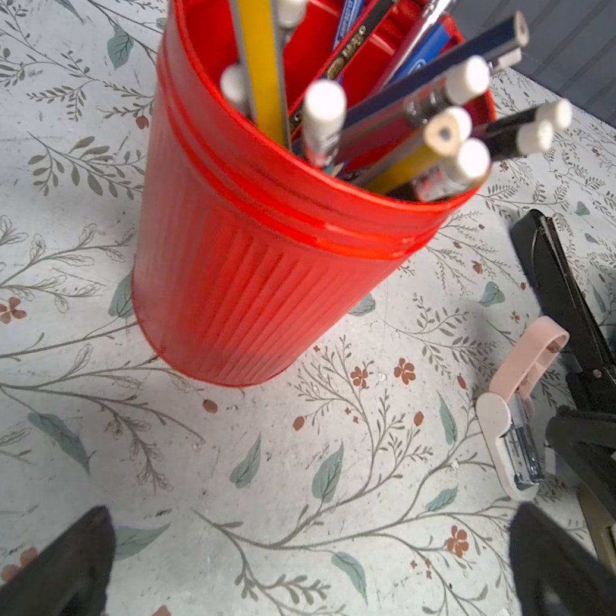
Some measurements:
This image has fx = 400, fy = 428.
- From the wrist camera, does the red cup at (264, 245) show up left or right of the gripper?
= left
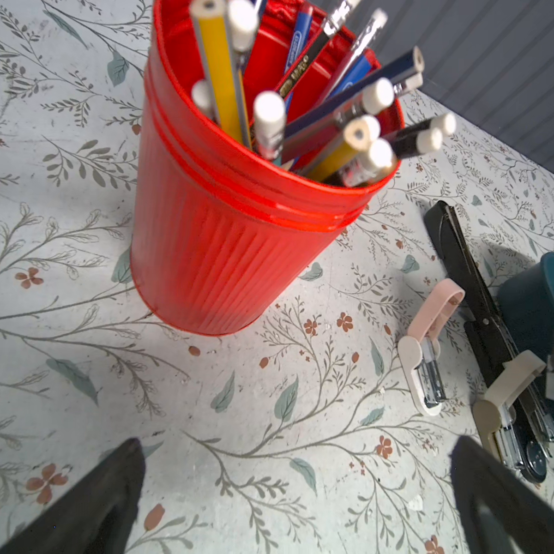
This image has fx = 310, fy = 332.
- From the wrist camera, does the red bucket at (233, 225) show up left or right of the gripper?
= left
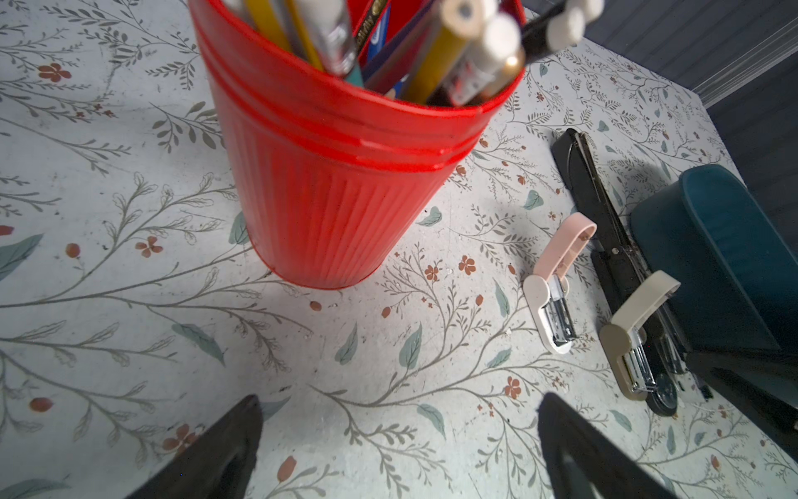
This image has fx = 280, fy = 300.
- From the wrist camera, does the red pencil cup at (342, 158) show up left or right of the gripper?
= left
